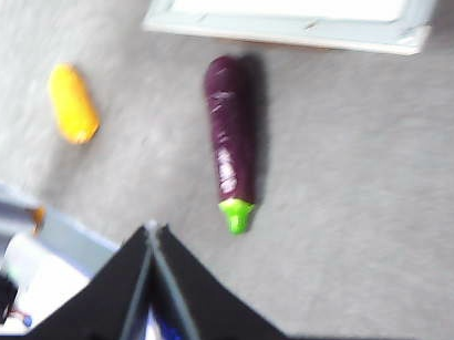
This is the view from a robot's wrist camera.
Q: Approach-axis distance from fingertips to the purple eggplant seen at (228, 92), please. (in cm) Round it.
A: Moving straight along its axis, the tool tip reaches the level of the purple eggplant seen at (228, 92) after 33 centimeters.
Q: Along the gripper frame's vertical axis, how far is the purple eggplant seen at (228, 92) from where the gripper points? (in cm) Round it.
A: The gripper's vertical error to the purple eggplant seen at (228, 92), expressed in its own frame, is 5 centimeters down.
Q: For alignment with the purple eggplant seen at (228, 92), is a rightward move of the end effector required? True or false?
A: true
